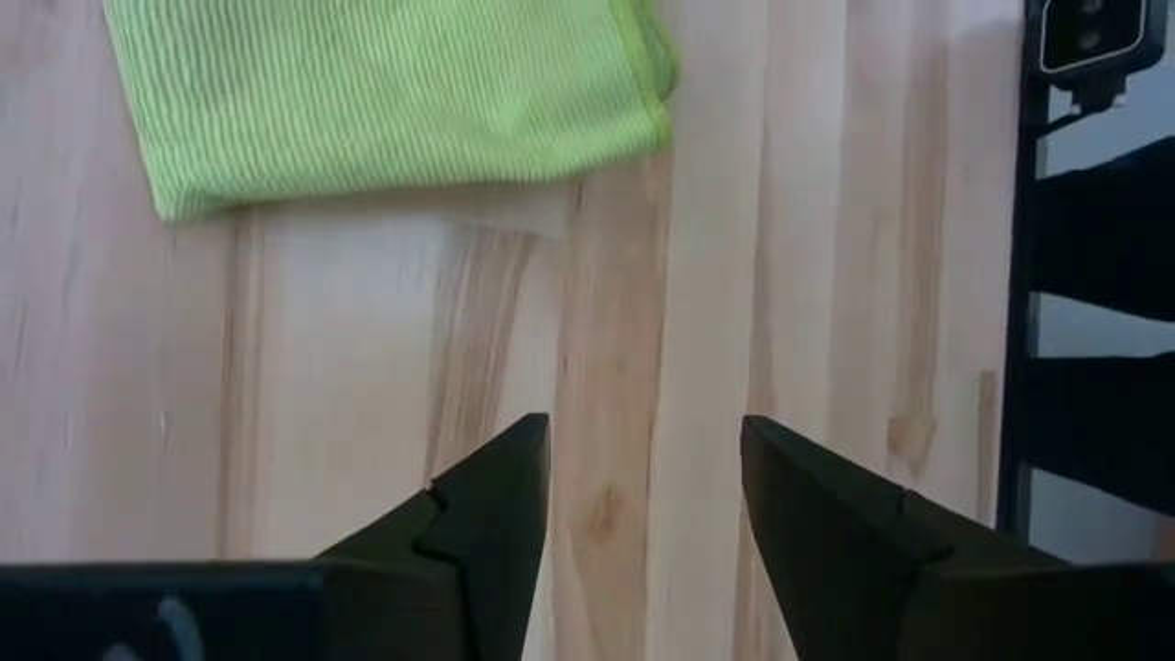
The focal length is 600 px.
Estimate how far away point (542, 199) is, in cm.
20.3
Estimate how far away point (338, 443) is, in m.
0.176
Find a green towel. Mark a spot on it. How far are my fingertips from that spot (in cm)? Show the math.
Where the fingertips would meet: pixel (647, 440), depth ≈ 11.0 cm
Green towel: pixel (303, 98), depth ≈ 16.3 cm
Forward = object depth − fingertip depth = 16.3 − 11.0 = 5.3 cm
Right of the fingertips ≈ -9.0 cm
Down from the fingertips ≈ -8.5 cm
Straight-line distance = √(forward² + right² + down²) = √(5.3² + (-9.0)² + (-8.5)²) = 13.5 cm
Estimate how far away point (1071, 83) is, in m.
0.313
